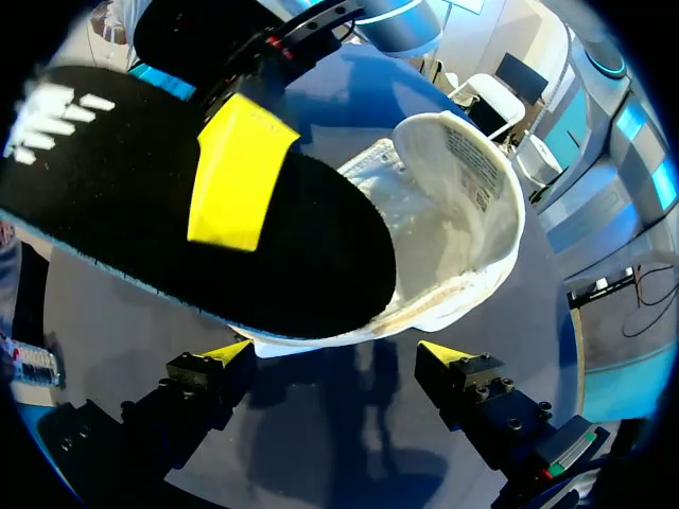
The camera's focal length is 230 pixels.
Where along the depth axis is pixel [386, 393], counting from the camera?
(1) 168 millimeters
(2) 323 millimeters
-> 1
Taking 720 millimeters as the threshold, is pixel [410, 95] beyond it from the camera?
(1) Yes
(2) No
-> 2
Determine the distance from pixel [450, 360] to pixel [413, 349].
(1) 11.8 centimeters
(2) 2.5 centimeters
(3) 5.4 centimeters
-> 1
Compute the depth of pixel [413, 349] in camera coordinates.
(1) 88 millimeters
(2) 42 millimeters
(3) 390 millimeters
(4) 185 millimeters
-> 4
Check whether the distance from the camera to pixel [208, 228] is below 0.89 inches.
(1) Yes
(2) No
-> 2
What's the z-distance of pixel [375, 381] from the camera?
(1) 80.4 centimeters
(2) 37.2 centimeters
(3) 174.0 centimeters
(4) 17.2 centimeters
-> 4
